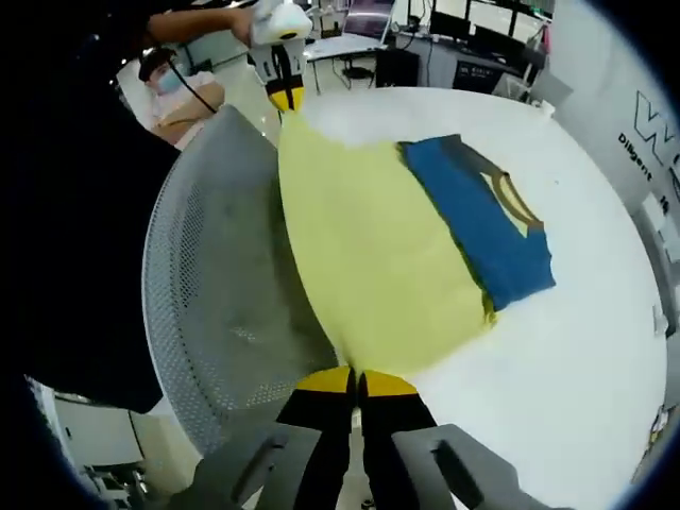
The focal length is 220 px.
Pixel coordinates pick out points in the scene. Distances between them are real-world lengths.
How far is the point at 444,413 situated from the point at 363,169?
36.4 centimetres

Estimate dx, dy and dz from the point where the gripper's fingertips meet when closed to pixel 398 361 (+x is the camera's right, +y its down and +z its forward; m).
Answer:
(0.038, 0.048, 0.095)

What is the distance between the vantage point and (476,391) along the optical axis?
0.677 ft

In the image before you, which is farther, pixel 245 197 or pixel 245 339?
pixel 245 197

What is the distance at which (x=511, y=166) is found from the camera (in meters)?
0.365

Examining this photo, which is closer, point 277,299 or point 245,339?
point 245,339

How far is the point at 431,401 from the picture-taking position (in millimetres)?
207

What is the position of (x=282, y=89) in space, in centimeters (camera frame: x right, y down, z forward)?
(-10.2, -25.3, 23.9)

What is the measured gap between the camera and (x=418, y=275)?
25.5 cm

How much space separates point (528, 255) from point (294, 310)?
0.343 metres

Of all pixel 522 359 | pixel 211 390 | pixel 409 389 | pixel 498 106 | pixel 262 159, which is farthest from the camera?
pixel 498 106

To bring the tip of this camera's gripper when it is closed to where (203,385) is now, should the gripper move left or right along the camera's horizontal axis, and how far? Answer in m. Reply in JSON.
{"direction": "left", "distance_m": 0.110}

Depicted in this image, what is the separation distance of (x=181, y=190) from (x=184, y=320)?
0.413 feet

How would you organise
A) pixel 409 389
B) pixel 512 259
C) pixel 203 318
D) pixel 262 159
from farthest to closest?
pixel 262 159 → pixel 512 259 → pixel 203 318 → pixel 409 389

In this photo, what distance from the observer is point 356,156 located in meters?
0.360

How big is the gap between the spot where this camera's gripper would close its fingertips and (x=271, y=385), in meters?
0.103

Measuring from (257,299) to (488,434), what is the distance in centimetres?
31.7

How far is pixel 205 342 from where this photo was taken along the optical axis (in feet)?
0.437

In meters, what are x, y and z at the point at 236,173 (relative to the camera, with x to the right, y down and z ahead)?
(-0.151, -0.119, 0.247)

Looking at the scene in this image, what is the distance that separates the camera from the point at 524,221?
29.7 cm

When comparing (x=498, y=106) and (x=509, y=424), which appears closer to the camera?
(x=509, y=424)

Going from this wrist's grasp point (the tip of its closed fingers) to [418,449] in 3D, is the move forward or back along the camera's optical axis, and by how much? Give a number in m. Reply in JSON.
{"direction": "back", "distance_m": 0.081}

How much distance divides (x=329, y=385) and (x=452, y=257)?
0.238 m

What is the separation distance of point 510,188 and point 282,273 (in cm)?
41.8

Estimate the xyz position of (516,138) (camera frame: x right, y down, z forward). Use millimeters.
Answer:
(452, -350, 423)

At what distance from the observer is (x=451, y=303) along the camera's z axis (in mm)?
244

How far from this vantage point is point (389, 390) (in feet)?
0.285
